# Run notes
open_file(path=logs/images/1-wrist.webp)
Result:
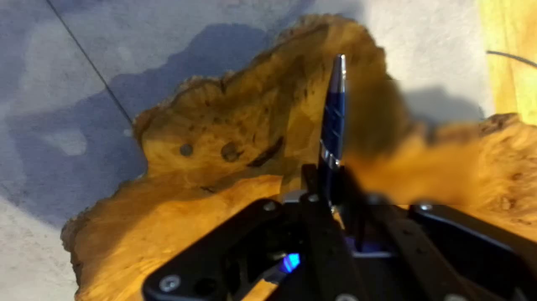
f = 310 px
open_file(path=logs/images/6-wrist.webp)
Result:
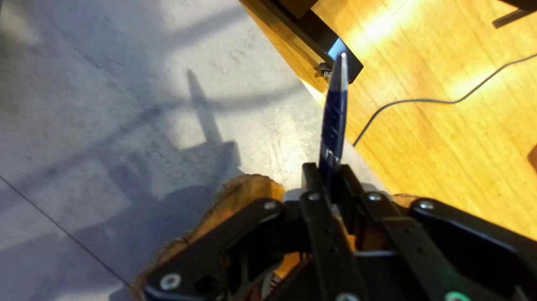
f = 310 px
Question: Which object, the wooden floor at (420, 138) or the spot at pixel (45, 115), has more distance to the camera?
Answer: the wooden floor at (420, 138)

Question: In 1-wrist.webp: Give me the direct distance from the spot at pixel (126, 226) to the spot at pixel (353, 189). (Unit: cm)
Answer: 12.7cm

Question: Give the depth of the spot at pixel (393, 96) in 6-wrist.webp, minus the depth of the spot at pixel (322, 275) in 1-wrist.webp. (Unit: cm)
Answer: 116.6cm

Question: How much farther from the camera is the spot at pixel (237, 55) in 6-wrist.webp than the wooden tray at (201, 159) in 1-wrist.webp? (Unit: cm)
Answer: 8.8cm

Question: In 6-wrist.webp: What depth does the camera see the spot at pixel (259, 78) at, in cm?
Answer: 26.6cm

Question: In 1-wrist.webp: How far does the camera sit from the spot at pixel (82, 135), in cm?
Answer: 19.2cm

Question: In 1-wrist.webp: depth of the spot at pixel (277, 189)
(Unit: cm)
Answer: 19.0cm

